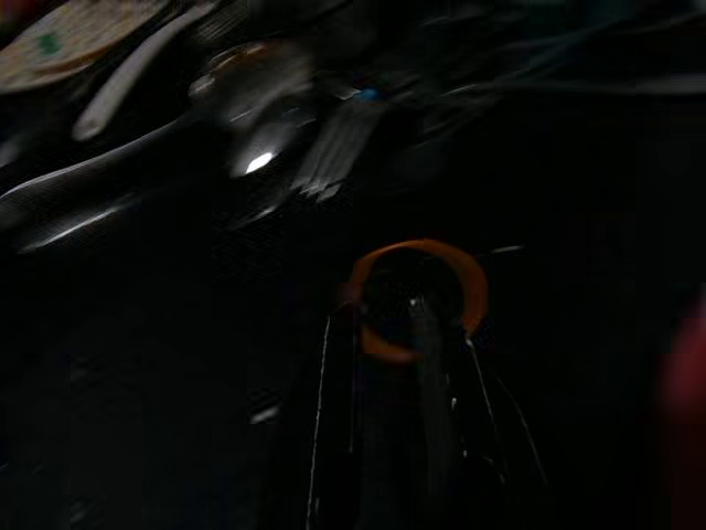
Looking at this photo, what's the depth of pixel column 480, row 322?
Options: 9 centimeters | 15 centimeters
15 centimeters
How far away from the viewer does pixel column 354, row 53 sit?
Options: 44 centimeters | 28 centimeters
28 centimeters
How far from the camera would you say pixel column 252, row 420 is?
Options: 24 centimeters | 15 centimeters
15 centimeters
Which lies at the greater depth: pixel column 143, row 409 or pixel column 305, row 105?
Options: pixel column 305, row 105 | pixel column 143, row 409
pixel column 305, row 105
